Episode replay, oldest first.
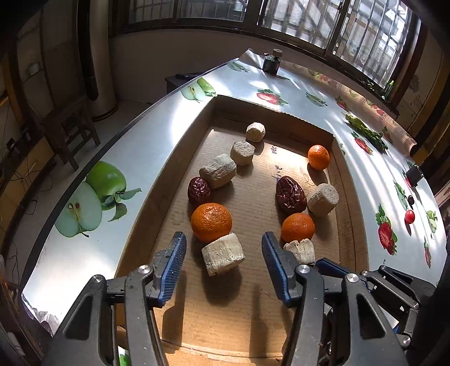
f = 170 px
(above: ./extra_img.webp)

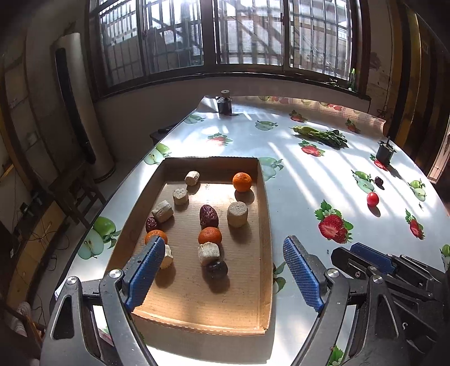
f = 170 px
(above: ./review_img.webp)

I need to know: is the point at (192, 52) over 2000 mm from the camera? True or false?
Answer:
False.
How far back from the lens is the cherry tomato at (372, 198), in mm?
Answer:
259 mm.
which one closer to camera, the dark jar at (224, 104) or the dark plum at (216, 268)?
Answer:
The dark plum.
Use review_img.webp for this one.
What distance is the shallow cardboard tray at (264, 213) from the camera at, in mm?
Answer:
251 mm.
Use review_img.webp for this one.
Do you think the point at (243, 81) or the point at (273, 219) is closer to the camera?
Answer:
The point at (273, 219).
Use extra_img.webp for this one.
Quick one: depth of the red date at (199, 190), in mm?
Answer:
152 mm.
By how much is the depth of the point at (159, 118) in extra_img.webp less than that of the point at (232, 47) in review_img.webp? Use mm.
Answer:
852 mm.
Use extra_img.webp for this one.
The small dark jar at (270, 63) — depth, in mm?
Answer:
458 mm.
